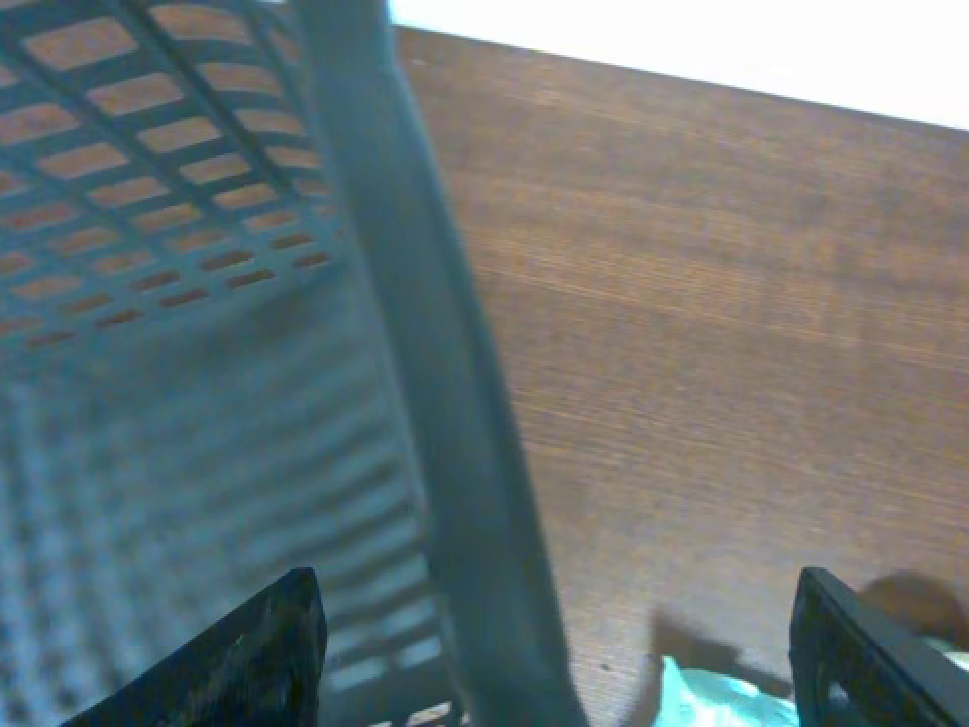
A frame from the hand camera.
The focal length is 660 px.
Taken left-right from the claw, the basket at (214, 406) is located 7.5 inches left.
The basket is at a depth of 14.1 inches.
